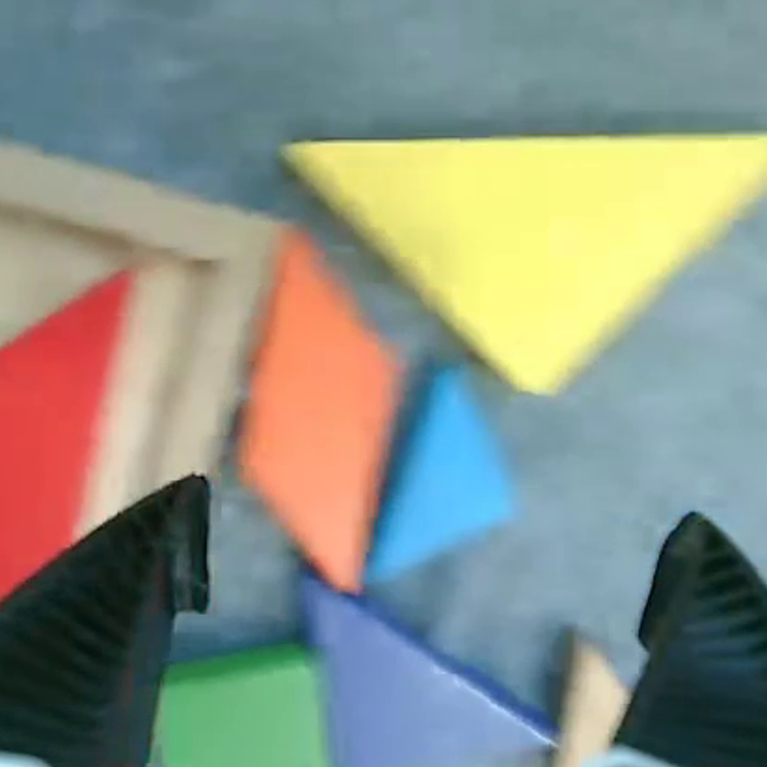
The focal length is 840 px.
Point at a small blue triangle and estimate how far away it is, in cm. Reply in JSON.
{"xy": [444, 477], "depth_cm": 16.7}
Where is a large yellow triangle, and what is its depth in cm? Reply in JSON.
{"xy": [550, 235], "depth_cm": 15.8}
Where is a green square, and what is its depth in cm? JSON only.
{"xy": [248, 719], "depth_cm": 17.2}
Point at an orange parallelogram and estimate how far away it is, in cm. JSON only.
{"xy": [319, 410], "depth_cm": 16.2}
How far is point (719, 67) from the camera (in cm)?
16.3
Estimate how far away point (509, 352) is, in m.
0.162
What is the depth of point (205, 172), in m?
0.162
